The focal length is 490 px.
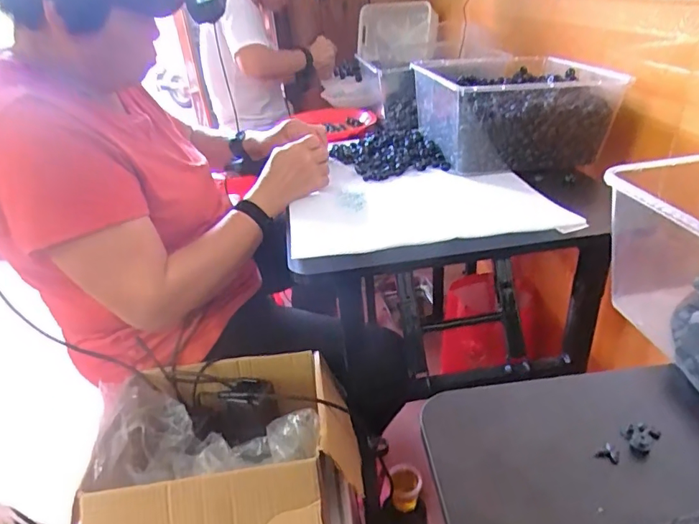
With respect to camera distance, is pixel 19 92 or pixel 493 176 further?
pixel 493 176

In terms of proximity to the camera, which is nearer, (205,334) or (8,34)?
(8,34)

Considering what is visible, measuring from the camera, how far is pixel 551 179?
82.0cm

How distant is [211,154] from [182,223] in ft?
1.023

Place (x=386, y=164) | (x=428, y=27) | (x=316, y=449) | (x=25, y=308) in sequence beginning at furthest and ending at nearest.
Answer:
(x=25, y=308) > (x=428, y=27) > (x=386, y=164) > (x=316, y=449)

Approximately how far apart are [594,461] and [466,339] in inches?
39.73

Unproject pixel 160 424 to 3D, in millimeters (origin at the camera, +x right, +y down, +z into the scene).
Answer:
(-258, 222, 673)

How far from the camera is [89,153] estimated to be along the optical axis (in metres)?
0.650

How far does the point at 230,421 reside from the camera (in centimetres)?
75.3

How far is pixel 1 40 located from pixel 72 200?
0.717 ft

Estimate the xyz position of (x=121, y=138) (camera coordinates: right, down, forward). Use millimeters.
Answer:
(-322, -175, 693)

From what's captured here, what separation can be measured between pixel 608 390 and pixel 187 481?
43.7 cm

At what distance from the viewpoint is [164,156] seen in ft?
2.520

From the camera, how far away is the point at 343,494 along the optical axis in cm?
59.5

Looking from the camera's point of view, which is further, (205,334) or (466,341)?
(466,341)

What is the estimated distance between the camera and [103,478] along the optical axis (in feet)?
1.869

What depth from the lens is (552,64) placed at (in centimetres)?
104.0

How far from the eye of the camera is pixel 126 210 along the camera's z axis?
69.5 cm

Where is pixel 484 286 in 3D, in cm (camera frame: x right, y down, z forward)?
(40.6, 7.4, 148.1)

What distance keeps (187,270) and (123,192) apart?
138 mm

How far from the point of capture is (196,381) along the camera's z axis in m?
0.701

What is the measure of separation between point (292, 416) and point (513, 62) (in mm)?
882

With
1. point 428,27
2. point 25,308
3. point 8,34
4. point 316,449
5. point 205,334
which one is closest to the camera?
point 316,449
